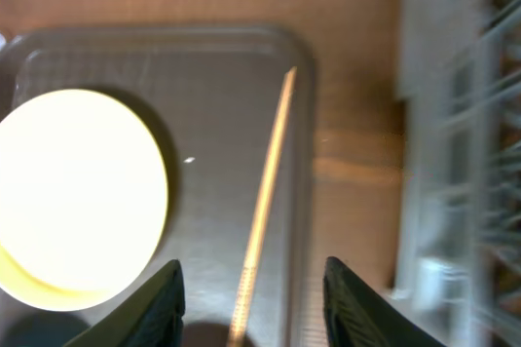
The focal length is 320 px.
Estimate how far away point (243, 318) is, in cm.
25.5
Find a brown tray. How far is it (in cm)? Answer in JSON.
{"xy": [195, 77], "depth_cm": 27.9}
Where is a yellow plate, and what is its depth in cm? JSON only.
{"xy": [67, 200], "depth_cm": 28.3}
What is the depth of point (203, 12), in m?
0.287
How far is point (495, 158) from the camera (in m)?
0.237
